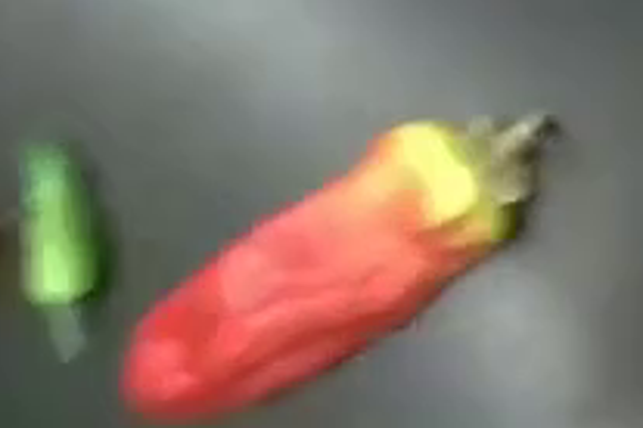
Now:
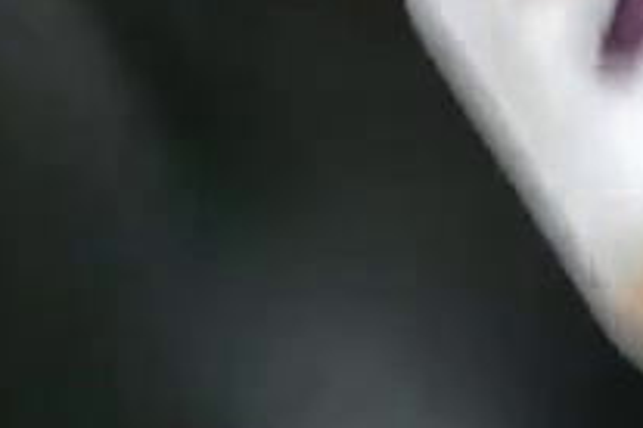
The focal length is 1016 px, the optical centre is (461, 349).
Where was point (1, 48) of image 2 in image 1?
out of view
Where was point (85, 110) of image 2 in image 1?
out of view
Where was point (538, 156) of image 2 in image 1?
out of view
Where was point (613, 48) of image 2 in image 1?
out of view
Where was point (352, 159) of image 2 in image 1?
out of view
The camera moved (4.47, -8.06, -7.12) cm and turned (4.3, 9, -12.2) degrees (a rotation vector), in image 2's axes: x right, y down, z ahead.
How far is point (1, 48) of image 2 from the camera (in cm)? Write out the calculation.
Match in image 1: out of view, so can't triangulate
Depth by eye ≈ 37.4 cm
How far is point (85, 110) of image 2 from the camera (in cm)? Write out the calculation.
Match in image 1: out of view, so can't triangulate
Depth by eye ≈ 36.5 cm
